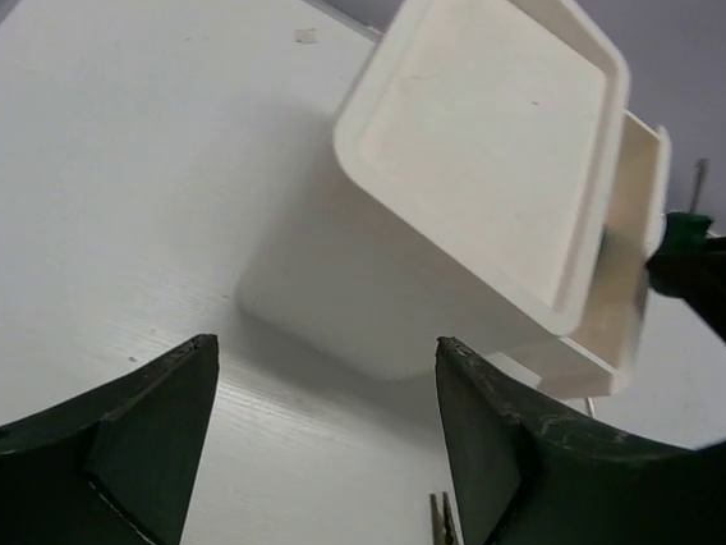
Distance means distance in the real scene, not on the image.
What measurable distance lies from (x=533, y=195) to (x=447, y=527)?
0.34 metres

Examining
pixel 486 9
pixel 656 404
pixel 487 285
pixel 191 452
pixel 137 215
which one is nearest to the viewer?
pixel 191 452

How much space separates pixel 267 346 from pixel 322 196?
25.1cm

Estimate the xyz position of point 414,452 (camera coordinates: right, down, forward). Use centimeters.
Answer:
(5.3, 18.6, 51.4)

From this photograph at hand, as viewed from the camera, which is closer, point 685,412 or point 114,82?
point 114,82

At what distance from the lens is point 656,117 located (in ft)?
2.30

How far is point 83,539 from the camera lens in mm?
73

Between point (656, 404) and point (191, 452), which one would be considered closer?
point (191, 452)

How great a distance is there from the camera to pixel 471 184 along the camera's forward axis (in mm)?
329

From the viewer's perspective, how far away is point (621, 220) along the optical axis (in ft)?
1.45

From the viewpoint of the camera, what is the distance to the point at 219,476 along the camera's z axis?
0.43 m

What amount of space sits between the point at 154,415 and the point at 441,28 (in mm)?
347

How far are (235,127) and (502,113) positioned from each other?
0.31 metres

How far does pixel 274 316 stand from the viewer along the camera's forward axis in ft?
1.55

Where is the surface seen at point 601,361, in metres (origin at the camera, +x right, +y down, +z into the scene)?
(0.168, 0.063, 0.356)

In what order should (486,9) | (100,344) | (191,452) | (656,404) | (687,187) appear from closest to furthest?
(191,452)
(486,9)
(100,344)
(656,404)
(687,187)

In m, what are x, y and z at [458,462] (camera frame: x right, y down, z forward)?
(0.023, 0.046, 0.120)

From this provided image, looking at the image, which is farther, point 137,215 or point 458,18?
point 137,215

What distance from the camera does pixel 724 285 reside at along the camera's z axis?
1.070ft

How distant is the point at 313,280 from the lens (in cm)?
37.0

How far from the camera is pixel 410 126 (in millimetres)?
323

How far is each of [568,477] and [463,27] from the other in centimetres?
37.6

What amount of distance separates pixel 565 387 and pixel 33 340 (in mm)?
438
